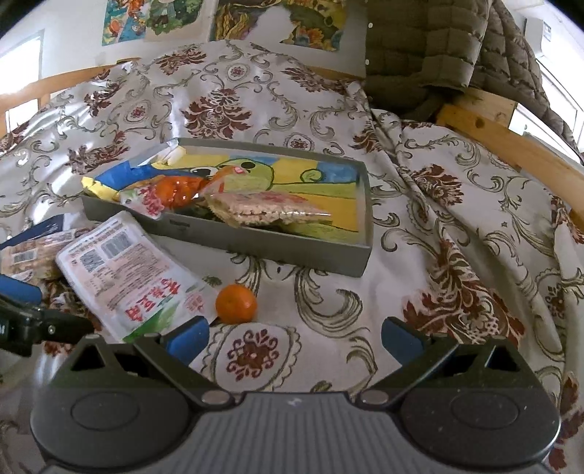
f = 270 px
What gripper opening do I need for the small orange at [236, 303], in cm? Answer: Around 3.5 centimetres
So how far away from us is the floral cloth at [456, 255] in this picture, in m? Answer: Around 0.250 metres
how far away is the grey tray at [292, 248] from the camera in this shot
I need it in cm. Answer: Around 23.9 centimetres
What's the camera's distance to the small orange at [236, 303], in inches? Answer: Around 8.1 inches
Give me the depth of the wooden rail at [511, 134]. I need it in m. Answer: Around 0.352 metres
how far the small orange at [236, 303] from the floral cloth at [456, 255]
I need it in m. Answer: Around 0.223 metres
